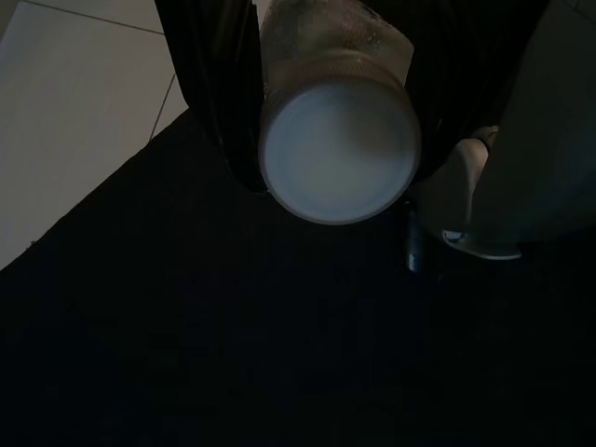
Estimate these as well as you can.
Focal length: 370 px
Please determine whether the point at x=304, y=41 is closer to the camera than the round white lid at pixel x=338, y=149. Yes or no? no
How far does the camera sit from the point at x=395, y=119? 0.075 meters
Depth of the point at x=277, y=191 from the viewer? 0.085 meters
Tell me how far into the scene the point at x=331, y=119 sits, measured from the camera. 0.075 meters
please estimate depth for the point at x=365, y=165 0.082 meters
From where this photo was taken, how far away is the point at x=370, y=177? 0.083 meters
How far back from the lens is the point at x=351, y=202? 0.088 meters
